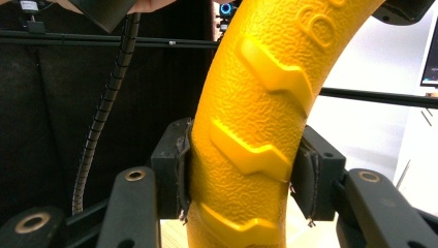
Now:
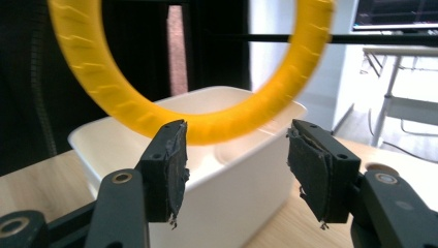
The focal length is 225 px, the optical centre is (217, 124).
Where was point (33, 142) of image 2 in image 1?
[66, 188]
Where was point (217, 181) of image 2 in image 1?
out of view
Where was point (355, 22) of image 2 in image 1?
[425, 77]
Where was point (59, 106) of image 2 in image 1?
[97, 151]
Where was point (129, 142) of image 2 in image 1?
out of view
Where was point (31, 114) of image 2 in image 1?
[68, 158]
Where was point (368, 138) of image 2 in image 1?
out of view
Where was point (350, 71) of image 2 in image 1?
[412, 127]
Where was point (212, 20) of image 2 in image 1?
hidden
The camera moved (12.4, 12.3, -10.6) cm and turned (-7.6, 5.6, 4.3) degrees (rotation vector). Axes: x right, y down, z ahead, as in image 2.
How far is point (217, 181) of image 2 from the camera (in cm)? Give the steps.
In image 1: out of view, so can't triangulate
Depth ≈ 19.7 cm
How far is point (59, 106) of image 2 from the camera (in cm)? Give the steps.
In image 1: (97, 151)
Lens distortion: small
Without the rotation = (97, 151) rotated by (7.6, -5.6, -4.3) degrees = (70, 132)
Disparity in y = 132 - 106 = 26 px
Pixels from centre = 132 - 124 = 8 px
Depth = (focal length · move down - pixels from centre · move ahead) / disparity = (225 · 12.3 - 8 · (-10.6)) / 26 = (2767.5 - (-84.8)) / 26 = 2852.3 / 26 = 109.7 cm
